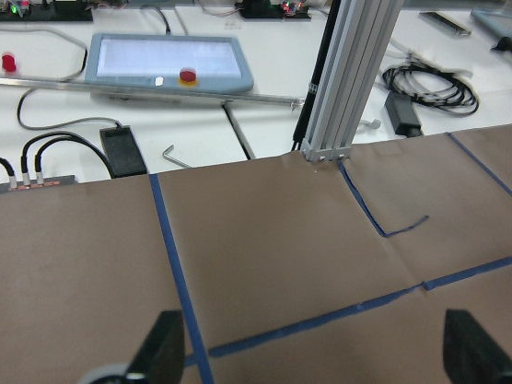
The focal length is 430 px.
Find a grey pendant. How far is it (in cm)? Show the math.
Position in the image: (168, 60)
Edge pixels: (87, 61), (249, 66)
Apparent size = √((249 - 87)² + (66 - 61)²) = 162 px
True size ≈ 29.5 cm
Distance = focal length × true size / apparent size = 430 × 29.5 / 162 = 78.3 cm
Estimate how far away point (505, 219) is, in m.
0.582
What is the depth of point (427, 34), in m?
1.240
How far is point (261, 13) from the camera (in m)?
1.115
